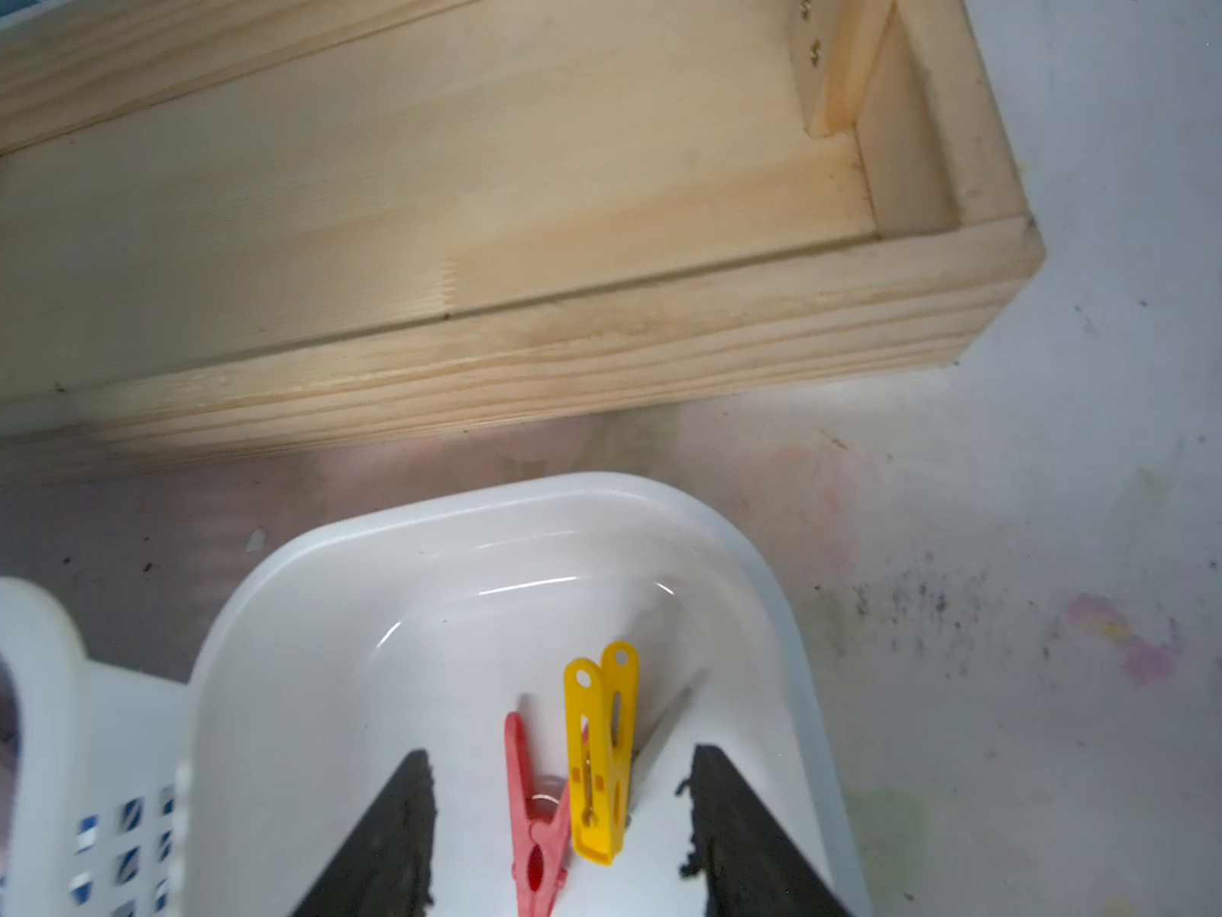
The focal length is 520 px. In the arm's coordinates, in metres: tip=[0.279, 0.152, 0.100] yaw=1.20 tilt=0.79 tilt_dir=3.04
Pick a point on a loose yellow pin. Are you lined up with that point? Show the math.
Loose yellow pin: at (594, 762)
Where the gripper would land if it went straight down: (602, 728)
Offset right in the picture ≈ -0.003 m
Offset up in the picture ≈ -0.009 m
Picture right, in the arm's axes = (cos(yaw), sin(yaw)) = (cos(1.20), sin(1.20)) = (0.362, 0.932)
Picture up, in the arm's axes = (-sin(yaw), cos(yaw)) = (-0.932, 0.362)
Move = offset right × picture right + offset up × picture up = -0.003 × (0.362, 0.932) + (-0.009) × (-0.932, 0.362) = (0.007, -0.006) m
Goal = tip + move = (0.279, 0.152) + (0.007, -0.006) = (0.286, 0.146) m
Length of the move = √(0.007² + (-0.006)²) = 0.009 m
Lined up (within 0.02 m)? 0.009 < 0.02, so yes
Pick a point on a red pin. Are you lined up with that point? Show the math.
Red pin: at (535, 827)
Where the gripper would land if it went straight down: (602, 728)
Offset right in the picture ≈ -0.025 m
Offset up in the picture ≈ -0.030 m
Picture right, in the arm's axes = (cos(yaw), sin(yaw)) = (cos(1.20), sin(1.20)) = (0.362, 0.932)
Picture up, in the arm's axes = (-sin(yaw), cos(yaw)) = (-0.932, 0.362)
Move = offset right × picture right + offset up × picture up = -0.025 × (0.362, 0.932) + (-0.030) × (-0.932, 0.362) = (0.019, -0.034) m
Goal = tip + move = (0.279, 0.152) + (0.019, -0.034) = (0.298, 0.118) m
Length of the move = √(0.019² + (-0.034)²) = 0.039 m
Lined up (within 0.02 m)? 0.039 ≥ 0.02, so no
